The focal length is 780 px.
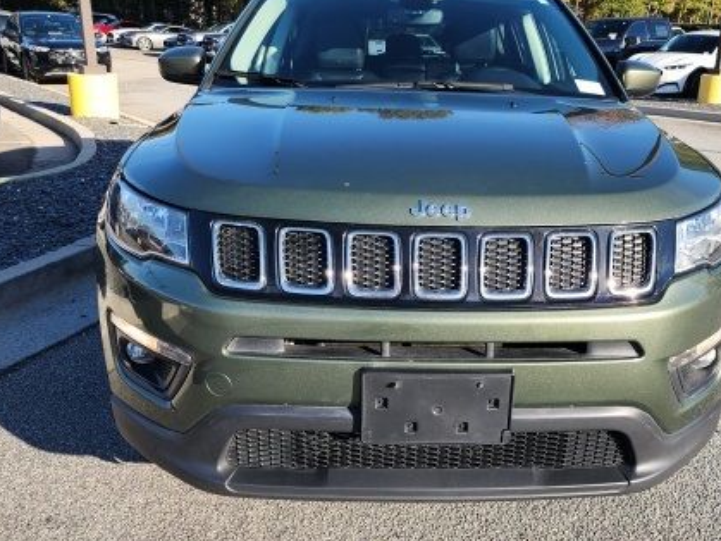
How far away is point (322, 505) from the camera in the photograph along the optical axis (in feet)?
8.60

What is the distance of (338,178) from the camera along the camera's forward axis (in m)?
2.07

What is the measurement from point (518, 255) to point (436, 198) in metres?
0.26

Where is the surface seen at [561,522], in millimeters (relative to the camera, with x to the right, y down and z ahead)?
(659, 825, 2502)

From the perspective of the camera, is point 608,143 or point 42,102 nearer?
point 608,143

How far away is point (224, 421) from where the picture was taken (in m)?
2.05

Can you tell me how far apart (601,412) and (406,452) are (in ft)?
1.73

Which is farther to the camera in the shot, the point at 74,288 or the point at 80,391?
the point at 74,288

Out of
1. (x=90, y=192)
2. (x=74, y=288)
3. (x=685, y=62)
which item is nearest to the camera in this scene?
(x=74, y=288)

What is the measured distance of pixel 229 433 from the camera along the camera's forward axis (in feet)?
6.78

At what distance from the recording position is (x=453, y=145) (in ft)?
7.49

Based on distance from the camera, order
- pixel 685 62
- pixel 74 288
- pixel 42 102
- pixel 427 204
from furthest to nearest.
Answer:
pixel 685 62 > pixel 42 102 > pixel 74 288 > pixel 427 204

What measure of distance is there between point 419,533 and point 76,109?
9256 millimetres

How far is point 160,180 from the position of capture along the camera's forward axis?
2.21 metres

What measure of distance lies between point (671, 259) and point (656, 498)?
1006 millimetres

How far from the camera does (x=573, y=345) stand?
6.51 ft

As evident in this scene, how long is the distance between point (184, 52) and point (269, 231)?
83.8 inches

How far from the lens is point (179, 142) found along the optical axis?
95.4 inches

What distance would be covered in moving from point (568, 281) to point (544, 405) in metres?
0.33

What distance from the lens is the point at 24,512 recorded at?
8.53 feet

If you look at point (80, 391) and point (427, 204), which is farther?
point (80, 391)

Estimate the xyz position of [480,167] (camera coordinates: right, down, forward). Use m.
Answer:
(0.33, -0.28, 2.13)

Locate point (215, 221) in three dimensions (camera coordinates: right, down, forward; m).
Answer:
(-0.37, -0.13, 2.04)
